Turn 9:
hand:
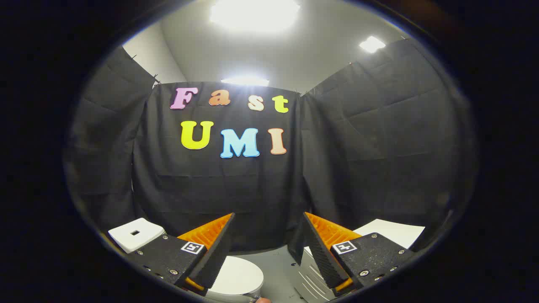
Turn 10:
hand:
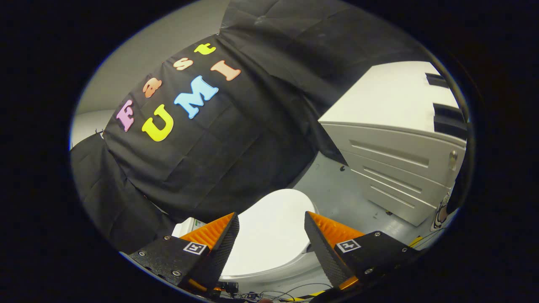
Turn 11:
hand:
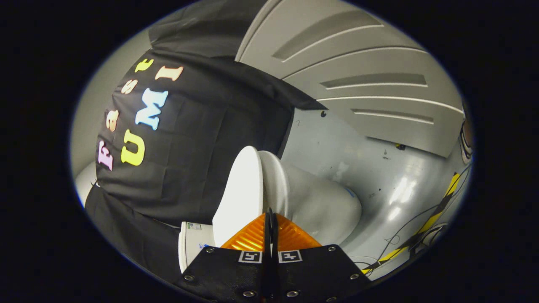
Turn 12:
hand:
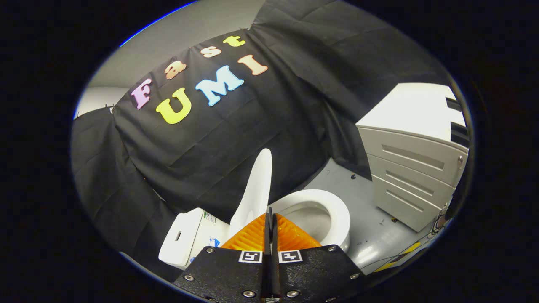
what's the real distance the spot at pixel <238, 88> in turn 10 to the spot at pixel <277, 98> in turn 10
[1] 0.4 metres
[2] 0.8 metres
[1] 0.4 metres
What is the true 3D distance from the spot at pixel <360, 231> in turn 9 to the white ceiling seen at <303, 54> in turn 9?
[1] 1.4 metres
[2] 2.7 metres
[2] 2.7 metres
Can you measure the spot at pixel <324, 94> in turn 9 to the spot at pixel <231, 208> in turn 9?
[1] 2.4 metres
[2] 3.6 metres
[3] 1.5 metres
[3] 1.5 metres
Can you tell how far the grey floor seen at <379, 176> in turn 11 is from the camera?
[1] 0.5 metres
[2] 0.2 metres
[1] 0.5 metres
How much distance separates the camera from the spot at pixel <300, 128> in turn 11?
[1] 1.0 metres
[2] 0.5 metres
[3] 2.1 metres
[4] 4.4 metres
[1] 1.0 metres
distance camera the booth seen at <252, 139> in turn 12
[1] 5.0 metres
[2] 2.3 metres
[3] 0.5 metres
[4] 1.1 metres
[4] 1.1 metres
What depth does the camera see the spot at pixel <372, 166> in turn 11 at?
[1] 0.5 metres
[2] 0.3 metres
[1] 0.5 metres
